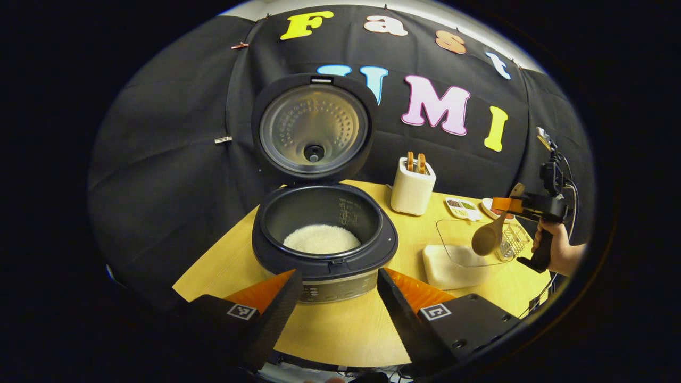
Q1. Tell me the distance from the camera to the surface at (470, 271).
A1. 11.0 inches

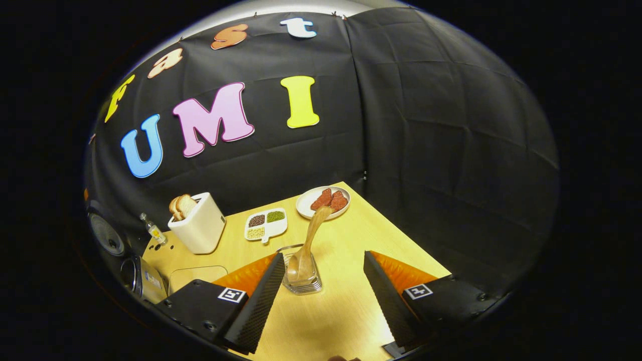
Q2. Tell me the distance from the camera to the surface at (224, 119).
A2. 21.7 inches

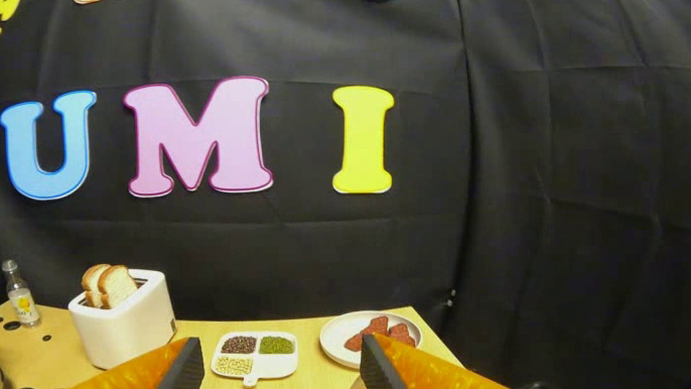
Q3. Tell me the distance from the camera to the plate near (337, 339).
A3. 23.4 inches

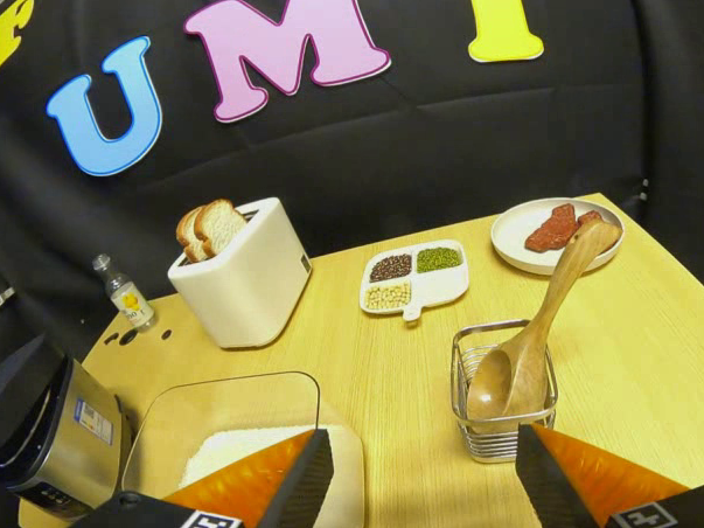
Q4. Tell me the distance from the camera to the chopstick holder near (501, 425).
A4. 9.1 inches

